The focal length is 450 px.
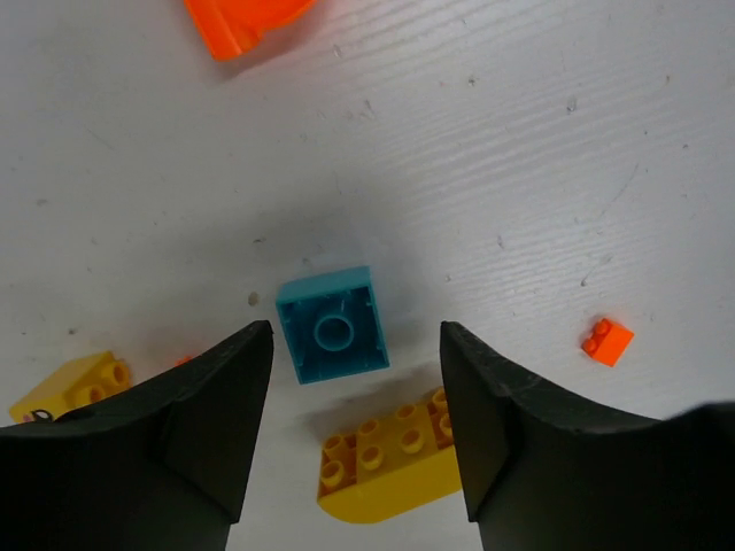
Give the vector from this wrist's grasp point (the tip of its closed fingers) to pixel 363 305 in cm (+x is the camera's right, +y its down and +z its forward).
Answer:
(0.3, -0.8, 0.1)

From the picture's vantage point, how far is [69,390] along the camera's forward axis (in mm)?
147

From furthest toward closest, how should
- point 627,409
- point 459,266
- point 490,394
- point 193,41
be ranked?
point 627,409, point 459,266, point 193,41, point 490,394

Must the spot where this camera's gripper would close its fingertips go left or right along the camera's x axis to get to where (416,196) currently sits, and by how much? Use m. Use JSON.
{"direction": "right", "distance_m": 0.022}

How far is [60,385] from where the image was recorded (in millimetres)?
150

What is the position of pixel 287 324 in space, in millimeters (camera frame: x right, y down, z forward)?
(-27, 14, 147)

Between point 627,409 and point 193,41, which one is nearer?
point 193,41

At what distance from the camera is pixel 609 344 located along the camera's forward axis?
0.171m

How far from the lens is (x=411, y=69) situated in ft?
0.472

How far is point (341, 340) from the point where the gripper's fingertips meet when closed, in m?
0.006

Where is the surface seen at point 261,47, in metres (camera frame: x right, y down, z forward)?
(-0.034, -0.074, 0.140)

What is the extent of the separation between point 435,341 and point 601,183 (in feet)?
0.270

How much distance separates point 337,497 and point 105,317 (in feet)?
0.355

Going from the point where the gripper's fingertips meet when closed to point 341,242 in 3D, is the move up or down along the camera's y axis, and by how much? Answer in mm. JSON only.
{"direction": "up", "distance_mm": 30}

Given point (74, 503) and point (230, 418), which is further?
point (230, 418)

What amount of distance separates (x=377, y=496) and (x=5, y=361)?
5.92 inches

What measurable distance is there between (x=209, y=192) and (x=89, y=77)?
1.97 inches

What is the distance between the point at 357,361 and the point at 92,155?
0.113 m

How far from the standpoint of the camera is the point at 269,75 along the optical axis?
14.3cm

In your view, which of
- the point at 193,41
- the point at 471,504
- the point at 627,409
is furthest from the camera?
the point at 627,409

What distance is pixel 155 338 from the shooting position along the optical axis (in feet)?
0.558

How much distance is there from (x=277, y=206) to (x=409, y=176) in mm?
47

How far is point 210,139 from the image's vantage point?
0.148 m

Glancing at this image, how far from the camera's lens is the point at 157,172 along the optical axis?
0.151 metres

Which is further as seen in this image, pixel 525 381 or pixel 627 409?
pixel 627 409

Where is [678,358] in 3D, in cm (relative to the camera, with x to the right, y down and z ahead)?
(12.5, 3.1, 18.1)

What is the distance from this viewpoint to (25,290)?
16.2 centimetres
